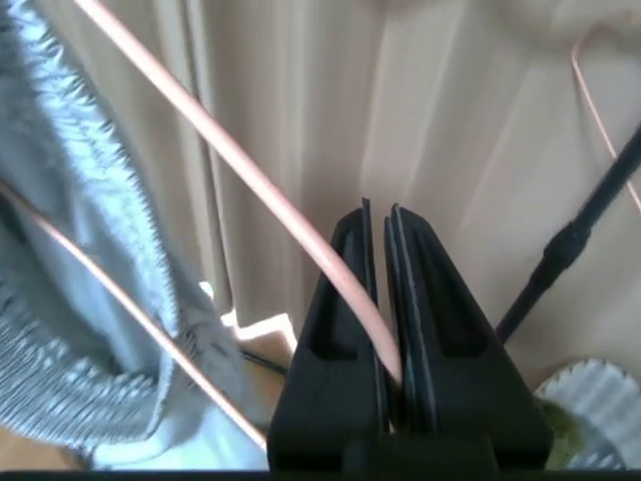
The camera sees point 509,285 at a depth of 32.1 in.
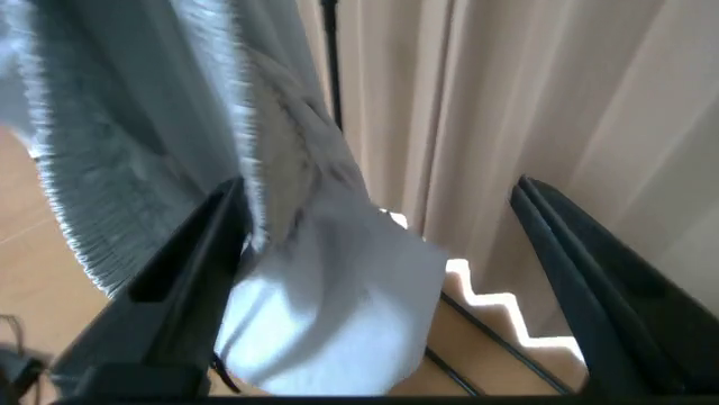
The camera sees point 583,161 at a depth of 25.1 in.
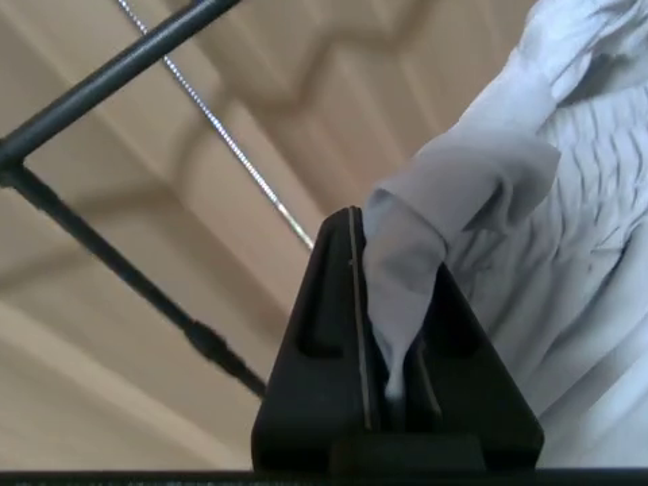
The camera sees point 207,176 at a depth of 25.5 in.
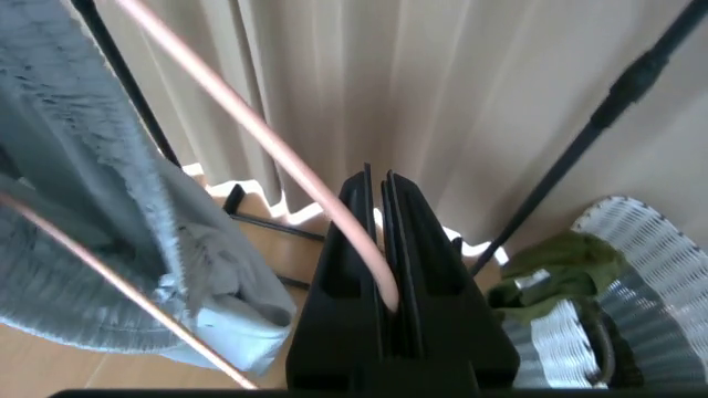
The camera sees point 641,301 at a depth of 30.6 in.
